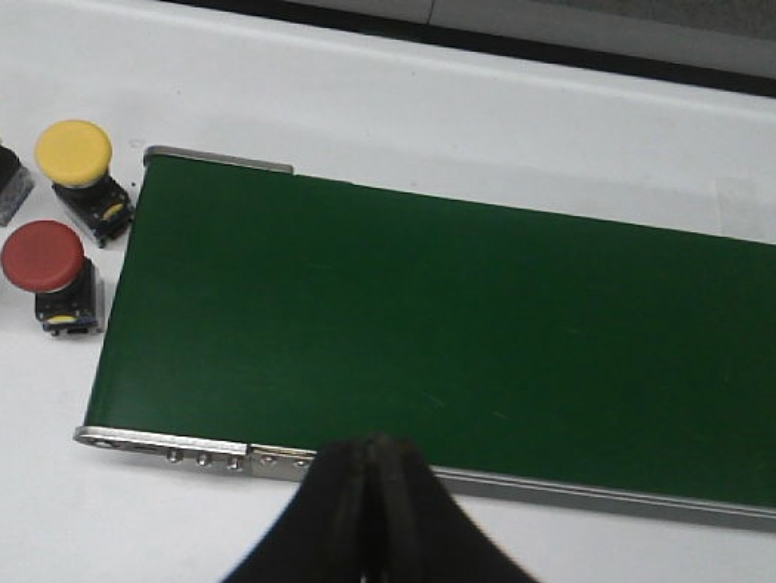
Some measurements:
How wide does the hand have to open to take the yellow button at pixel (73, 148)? About 37 mm.
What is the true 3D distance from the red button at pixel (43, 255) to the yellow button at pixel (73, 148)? About 62 mm.
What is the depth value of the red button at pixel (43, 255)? About 354 mm.
